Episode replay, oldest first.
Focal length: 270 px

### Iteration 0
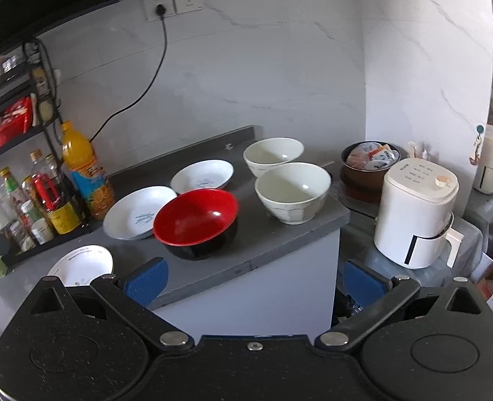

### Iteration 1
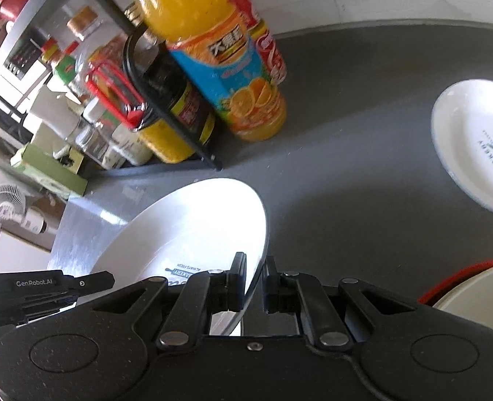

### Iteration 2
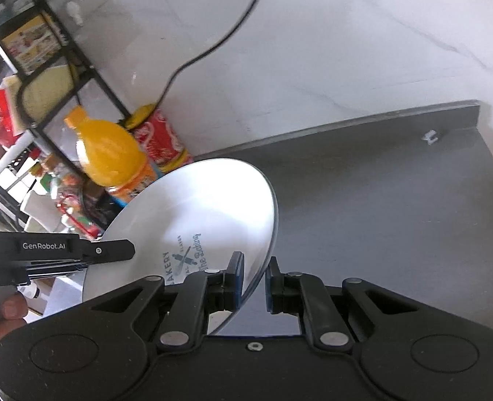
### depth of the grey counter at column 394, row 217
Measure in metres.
0.325

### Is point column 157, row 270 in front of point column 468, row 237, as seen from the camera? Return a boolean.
true

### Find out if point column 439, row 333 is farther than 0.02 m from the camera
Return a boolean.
true

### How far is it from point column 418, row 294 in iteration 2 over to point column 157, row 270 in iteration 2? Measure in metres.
0.274

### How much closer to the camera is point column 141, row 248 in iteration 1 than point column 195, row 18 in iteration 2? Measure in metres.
0.081

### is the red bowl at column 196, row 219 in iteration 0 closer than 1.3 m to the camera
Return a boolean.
true

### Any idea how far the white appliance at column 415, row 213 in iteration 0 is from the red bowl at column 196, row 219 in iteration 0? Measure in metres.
0.510

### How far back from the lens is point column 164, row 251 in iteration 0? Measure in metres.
0.546

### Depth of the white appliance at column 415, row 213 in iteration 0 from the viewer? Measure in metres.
0.562

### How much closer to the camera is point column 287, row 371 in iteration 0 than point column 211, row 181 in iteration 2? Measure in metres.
0.158

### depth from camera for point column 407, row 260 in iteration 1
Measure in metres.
0.213

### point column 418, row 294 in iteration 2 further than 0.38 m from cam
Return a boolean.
false

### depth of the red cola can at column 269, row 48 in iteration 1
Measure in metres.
0.332

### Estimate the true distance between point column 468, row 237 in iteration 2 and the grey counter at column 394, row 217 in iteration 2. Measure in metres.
0.111

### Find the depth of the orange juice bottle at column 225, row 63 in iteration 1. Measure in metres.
0.239

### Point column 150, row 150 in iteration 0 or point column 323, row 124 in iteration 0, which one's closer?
point column 150, row 150 in iteration 0

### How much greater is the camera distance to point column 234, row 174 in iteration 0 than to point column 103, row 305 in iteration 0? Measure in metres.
0.688

